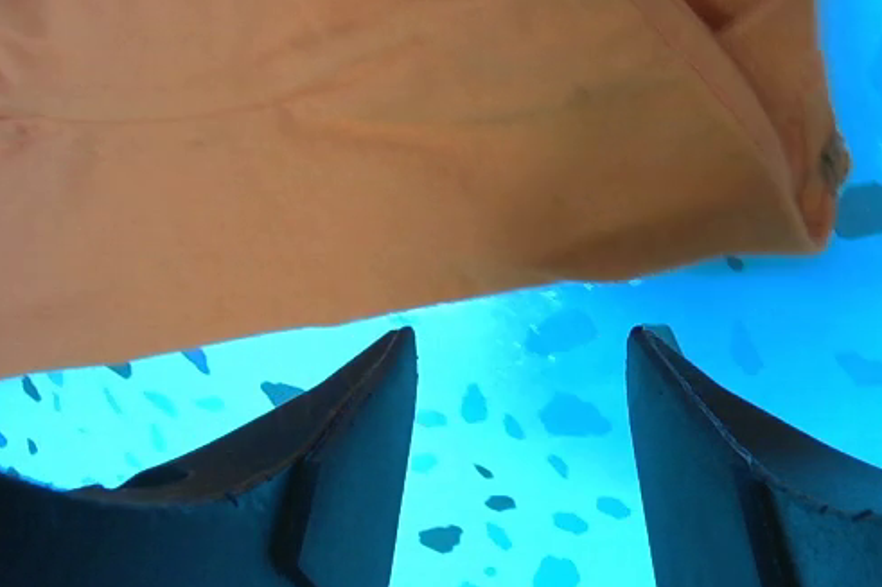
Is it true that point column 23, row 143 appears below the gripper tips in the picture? No.
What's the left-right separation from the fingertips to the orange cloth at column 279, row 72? 2.3 inches left.
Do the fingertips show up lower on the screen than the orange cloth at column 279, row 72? Yes.
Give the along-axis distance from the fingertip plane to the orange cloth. 2.4 inches.
